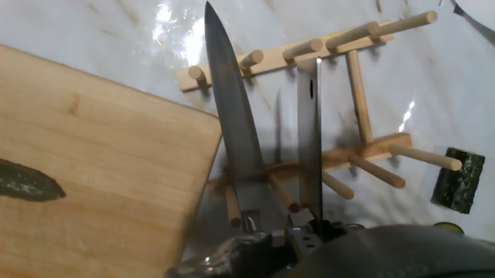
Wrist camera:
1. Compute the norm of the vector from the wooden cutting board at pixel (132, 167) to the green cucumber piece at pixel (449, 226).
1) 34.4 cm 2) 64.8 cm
1) 34.4 cm
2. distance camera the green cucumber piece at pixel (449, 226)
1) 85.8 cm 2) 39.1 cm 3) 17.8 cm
2) 39.1 cm
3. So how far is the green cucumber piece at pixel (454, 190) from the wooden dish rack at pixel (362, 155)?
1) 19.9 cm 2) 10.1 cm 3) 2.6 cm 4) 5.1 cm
2) 10.1 cm
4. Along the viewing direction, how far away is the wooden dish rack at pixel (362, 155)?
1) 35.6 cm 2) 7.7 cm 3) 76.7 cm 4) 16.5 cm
1) 35.6 cm
